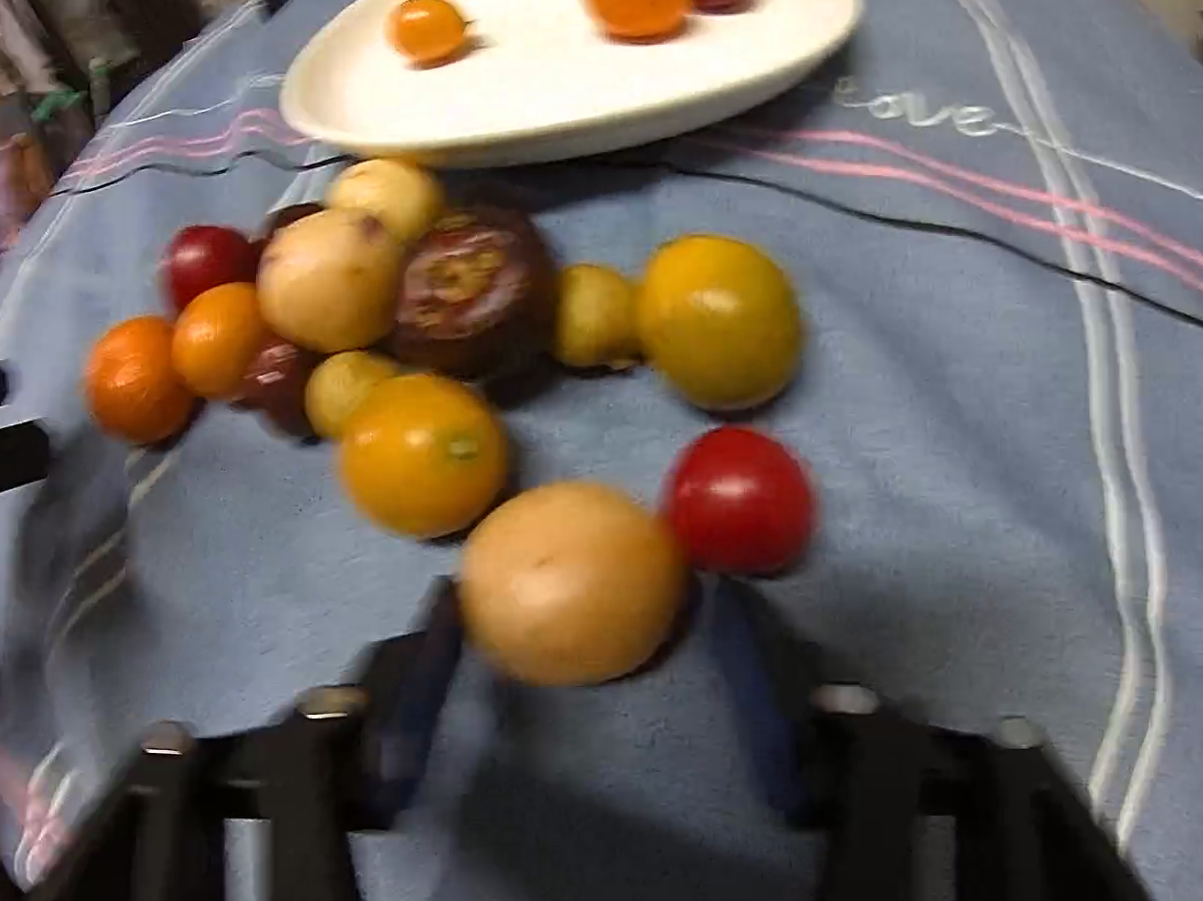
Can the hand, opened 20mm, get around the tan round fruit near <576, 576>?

no

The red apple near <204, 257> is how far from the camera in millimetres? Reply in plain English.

The distance from the camera to the red apple near <204, 257> is 169mm.

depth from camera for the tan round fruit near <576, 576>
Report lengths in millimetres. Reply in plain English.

The distance between the lens and the tan round fruit near <576, 576> is 104mm.

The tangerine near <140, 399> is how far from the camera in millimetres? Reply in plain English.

Relative to the camera, the tangerine near <140, 399> sits at a depth of 152mm.

